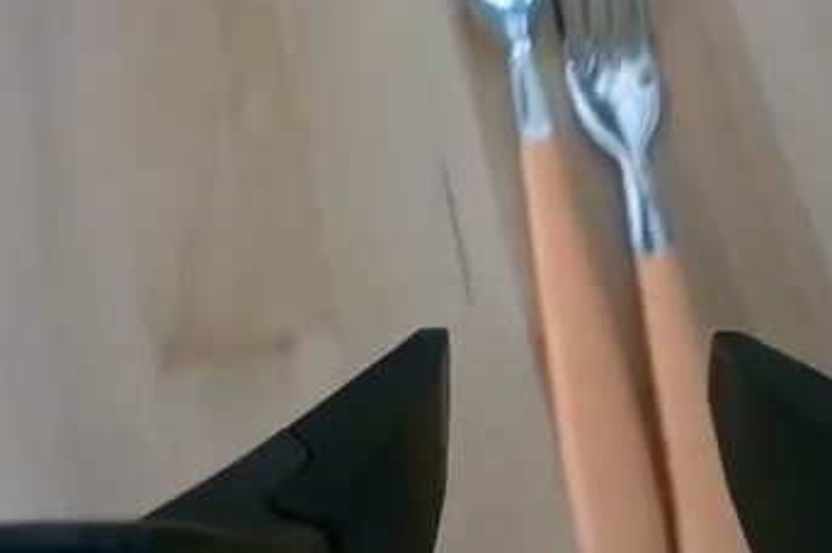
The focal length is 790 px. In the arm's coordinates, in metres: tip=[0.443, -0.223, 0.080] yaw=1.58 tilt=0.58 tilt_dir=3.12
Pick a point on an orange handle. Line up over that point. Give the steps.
Orange handle: pixel (605, 449)
Spot straight below the gripper: (550, 380)
Offset right in the picture ≈ 0.012 m
Offset up in the picture ≈ -0.015 m
Picture right, in the arm's axes = (cos(yaw), sin(yaw)) = (cos(1.58), sin(1.58)) = (-0.009, 1.000)
Picture up, in the arm's axes = (-sin(yaw), cos(yaw)) = (-1.000, -0.009)
Move = offset right × picture right + offset up × picture up = 0.012 × (-0.009, 1.000) + (-0.015) × (-1.000, -0.009) = (0.015, 0.012) m
New position = tip + move = (0.443, -0.223) + (0.015, 0.012) = (0.458, -0.211) m
Distance to move = √(0.015² + 0.012²) = 0.019 m
Lined up already (within 0.02 m)? 0.019 < 0.02, so yes
